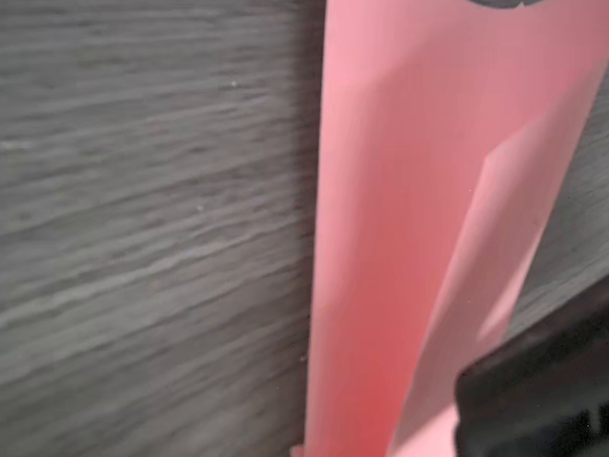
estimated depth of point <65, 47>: 9.2 cm
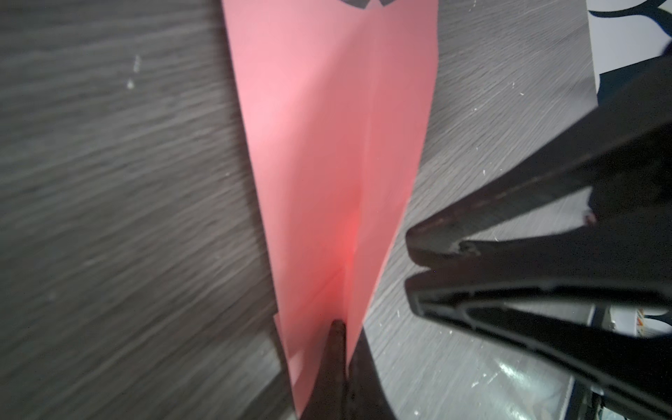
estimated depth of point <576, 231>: 4.9 cm
